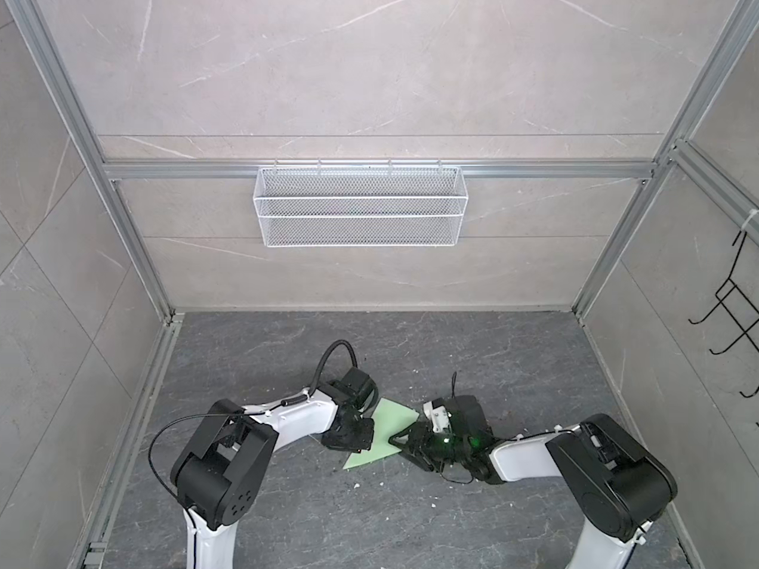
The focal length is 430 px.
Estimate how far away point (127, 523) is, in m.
0.86
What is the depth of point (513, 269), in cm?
118.3
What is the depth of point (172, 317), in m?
1.25
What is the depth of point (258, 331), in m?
1.18
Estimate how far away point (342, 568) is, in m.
0.81
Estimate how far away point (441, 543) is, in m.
0.83
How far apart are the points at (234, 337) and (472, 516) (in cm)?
73.4
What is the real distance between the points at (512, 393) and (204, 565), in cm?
77.9
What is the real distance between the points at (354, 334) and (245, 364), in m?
0.30
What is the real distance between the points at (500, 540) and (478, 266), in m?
0.68
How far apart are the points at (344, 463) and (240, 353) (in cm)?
41.8
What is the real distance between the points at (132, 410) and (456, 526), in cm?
81.3
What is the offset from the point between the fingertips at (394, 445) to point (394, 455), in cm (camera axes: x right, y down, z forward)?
0.0, 2.3, 0.2
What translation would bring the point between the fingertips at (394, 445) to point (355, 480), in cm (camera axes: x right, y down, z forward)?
-8.6, 6.7, -2.8
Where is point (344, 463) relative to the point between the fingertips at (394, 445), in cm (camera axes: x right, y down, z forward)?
-10.9, 3.7, -0.8
